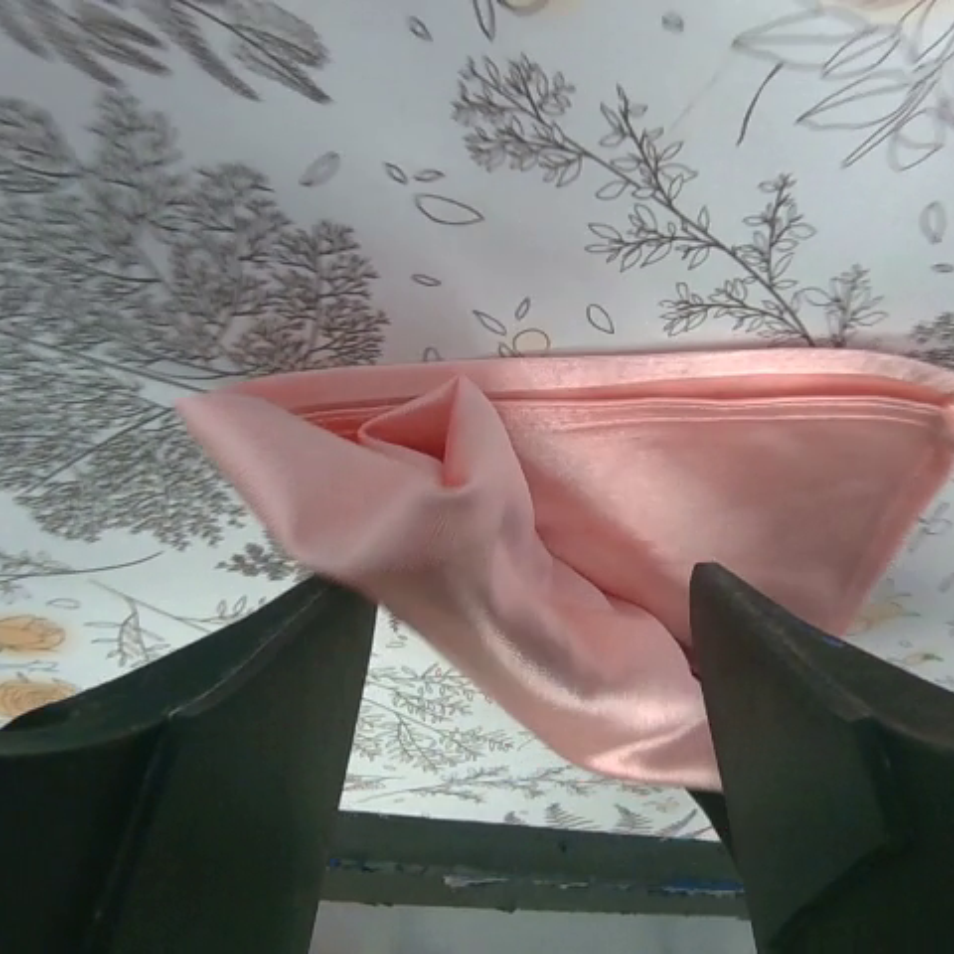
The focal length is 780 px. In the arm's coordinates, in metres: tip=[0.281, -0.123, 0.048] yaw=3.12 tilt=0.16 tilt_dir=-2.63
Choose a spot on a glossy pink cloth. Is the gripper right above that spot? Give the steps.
Glossy pink cloth: pixel (527, 507)
Where the gripper would land: (518, 503)
Gap right in the picture ≈ 0.002 m
Gap up in the picture ≈ -0.009 m
Picture right, in the arm's axes = (cos(yaw), sin(yaw)) = (cos(3.12), sin(3.12)) = (-1.000, 0.022)
Picture up, in the arm's axes = (-sin(yaw), cos(yaw)) = (-0.022, -1.000)
Move = gap right × picture right + gap up × picture up = 0.002 × (-1.000, 0.022) + (-0.009) × (-0.022, -1.000) = (-0.002, 0.009) m
New position = tip + move = (0.281, -0.123) + (-0.002, 0.009) = (0.279, -0.114) m
Length of the move = √((-0.002)² + 0.009²) = 0.009 m
Lined up (within 0.02 m)? 0.009 < 0.02, so yes
